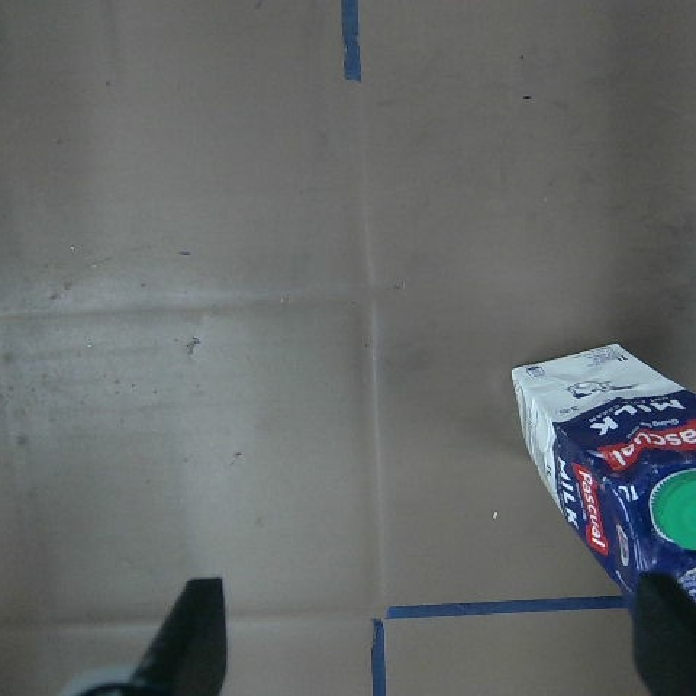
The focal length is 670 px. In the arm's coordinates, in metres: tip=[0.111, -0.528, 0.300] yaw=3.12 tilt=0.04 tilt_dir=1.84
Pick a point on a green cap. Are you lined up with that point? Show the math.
Green cap: pixel (693, 508)
Spot straight below the gripper: (389, 367)
Gap right in the picture: about 0.119 m
Gap up in the picture: about -0.027 m
Picture right, in the arm's axes = (cos(yaw), sin(yaw)) = (cos(3.12), sin(3.12)) = (-1.000, 0.022)
Picture up, in the arm's axes = (-sin(yaw), cos(yaw)) = (-0.022, -1.000)
Move = gap right * picture right + gap up * picture up = 0.119 * (-1.000, 0.022) + (-0.027) * (-0.022, -1.000) = (-0.118, 0.030) m
New position = tip + move = (0.111, -0.528) + (-0.118, 0.030) = (-0.007, -0.498) m
Length of the move = sqrt((-0.118)^2 + 0.030^2) = 0.122 m
Lined up (within 0.02 m)? 0.122 >= 0.02, so no
